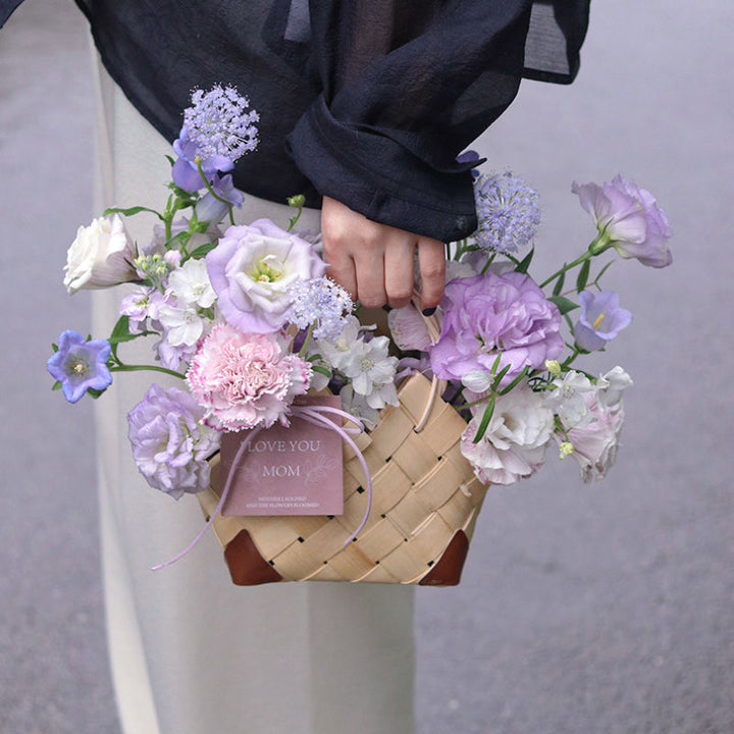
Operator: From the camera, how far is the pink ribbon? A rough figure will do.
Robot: 97 cm
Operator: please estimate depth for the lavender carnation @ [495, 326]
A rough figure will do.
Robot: 95 cm
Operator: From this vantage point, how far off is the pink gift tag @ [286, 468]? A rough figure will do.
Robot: 98 cm
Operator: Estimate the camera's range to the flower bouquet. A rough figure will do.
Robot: 95 cm
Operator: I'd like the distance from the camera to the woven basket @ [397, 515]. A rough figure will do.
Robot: 100 cm
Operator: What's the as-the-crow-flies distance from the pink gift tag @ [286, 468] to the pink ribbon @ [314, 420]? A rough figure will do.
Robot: 4 cm
